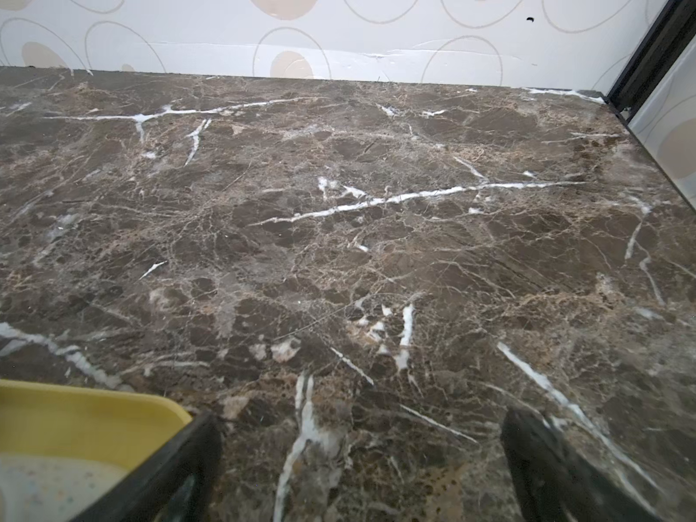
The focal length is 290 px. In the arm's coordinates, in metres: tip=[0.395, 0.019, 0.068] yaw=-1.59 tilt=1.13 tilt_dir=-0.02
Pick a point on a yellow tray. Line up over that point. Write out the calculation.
Yellow tray: pixel (25, 417)
Where the gripper would land: (359, 450)
Gap right in the image ~ -0.163 m
Gap up in the image ~ 0.013 m
Image right, in the arm's axes = (cos(yaw), sin(yaw)) = (cos(-1.59), sin(-1.59)) = (-0.019, -1.000)
Image up, in the arm's axes = (-sin(yaw), cos(yaw)) = (1.000, -0.019)
Move = gap right * image right + gap up * image up = -0.163 * (-0.019, -1.000) + 0.013 * (1.000, -0.019) = (0.016, 0.163) m
New position = tip + move = (0.395, 0.019) + (0.016, 0.163) = (0.411, 0.182) m
Length of the move = sqrt(0.016**2 + 0.163**2) = 0.164 m
Lined up before the move (within 0.02 m)? 0.164 >= 0.02, so no
